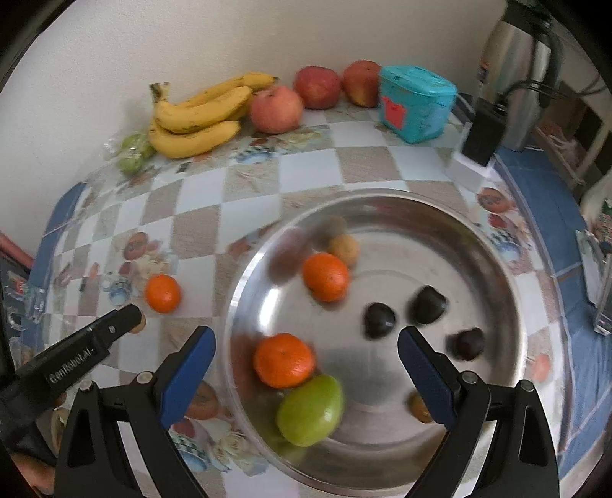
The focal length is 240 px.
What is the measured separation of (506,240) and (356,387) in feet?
0.682

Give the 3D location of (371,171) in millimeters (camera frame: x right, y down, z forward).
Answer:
(71, -98, 231)

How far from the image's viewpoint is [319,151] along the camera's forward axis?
0.253 metres

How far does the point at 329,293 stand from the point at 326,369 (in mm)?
58

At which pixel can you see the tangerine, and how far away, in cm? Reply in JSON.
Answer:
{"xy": [163, 293], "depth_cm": 17.8}

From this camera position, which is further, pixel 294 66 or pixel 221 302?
pixel 294 66

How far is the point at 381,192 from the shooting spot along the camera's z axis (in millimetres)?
179

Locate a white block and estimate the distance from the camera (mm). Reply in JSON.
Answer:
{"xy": [470, 172], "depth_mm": 192}

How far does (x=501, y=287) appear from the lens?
13.8cm

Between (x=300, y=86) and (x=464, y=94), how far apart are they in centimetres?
35.0

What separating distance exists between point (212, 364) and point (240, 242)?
115 millimetres

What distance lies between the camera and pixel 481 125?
0.148m

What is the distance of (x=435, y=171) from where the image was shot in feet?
0.735

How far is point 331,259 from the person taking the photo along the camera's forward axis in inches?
6.41

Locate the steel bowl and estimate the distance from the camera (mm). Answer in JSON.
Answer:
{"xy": [468, 258], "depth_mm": 163}

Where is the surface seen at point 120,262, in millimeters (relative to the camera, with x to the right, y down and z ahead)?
(-240, -1, 236)

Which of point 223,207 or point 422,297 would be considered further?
point 223,207

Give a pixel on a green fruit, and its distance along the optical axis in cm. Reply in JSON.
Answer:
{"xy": [310, 410], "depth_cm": 12.3}

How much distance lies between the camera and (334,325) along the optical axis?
0.175 m

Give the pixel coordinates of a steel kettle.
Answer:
(513, 58)

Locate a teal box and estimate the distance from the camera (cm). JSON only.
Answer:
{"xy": [417, 102], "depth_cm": 18.9}

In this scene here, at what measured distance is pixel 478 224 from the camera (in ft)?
0.621

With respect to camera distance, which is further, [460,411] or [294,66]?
[294,66]
